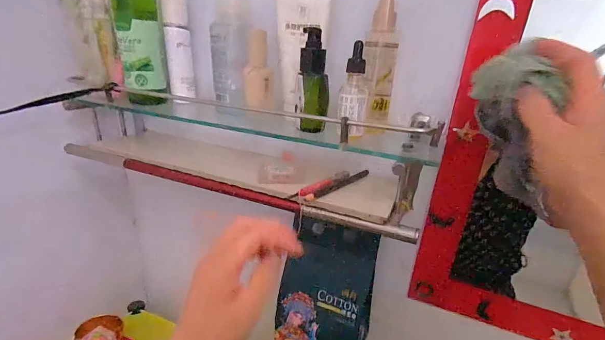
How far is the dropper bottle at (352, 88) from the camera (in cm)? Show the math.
Edge pixels: (357, 40), (349, 136)
Actual size ≈ 11.5 cm
Size in the image = √((357 − 349)² + (136 − 40)²) = 96 px
Focal length ≈ 330 px
Distance = focal length × actual size ÷ size in the image = 330 × 11.5 ÷ 96 = 39.5 cm
